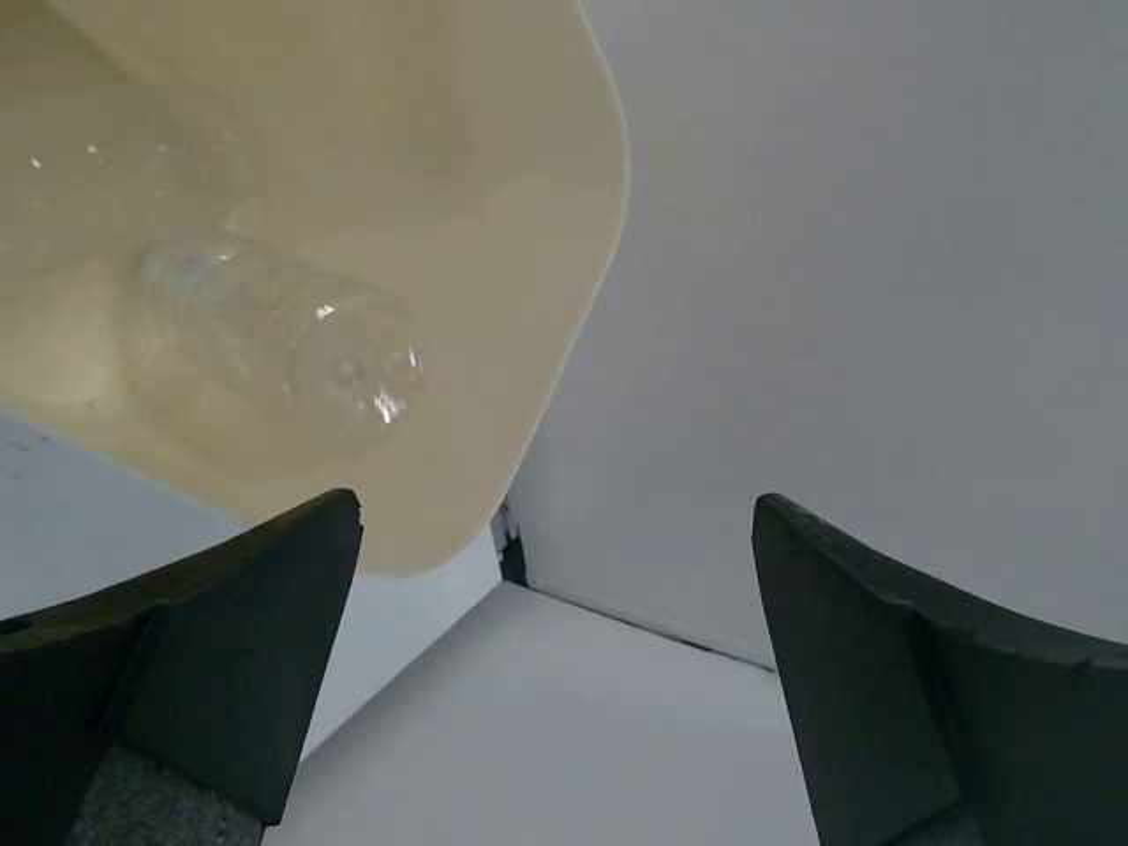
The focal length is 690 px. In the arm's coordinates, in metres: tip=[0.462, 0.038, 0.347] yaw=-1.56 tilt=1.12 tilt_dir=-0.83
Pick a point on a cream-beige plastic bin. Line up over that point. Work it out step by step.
Cream-beige plastic bin: pixel (441, 140)
Where the gripper would land: left of the picture
Gap right in the picture ≈ 0.121 m
Gap up in the picture ≈ 0.104 m
Picture right, in the arm's axes = (cos(yaw), sin(yaw)) = (cos(-1.56), sin(-1.56)) = (0.011, -1.000)
Picture up, in the arm's axes = (-sin(yaw), cos(yaw)) = (1.000, 0.011)
Move = gap right * picture right + gap up * picture up = 0.121 * (0.011, -1.000) + 0.104 * (1.000, 0.011) = (0.105, -0.120) m
New position = tip + move = (0.462, 0.038) + (0.105, -0.120) = (0.567, -0.082) m
Distance to move = sqrt(0.105^2 + (-0.120)^2) = 0.159 m
Lined up before the move (within 0.02 m)? 0.159 >= 0.02, so no
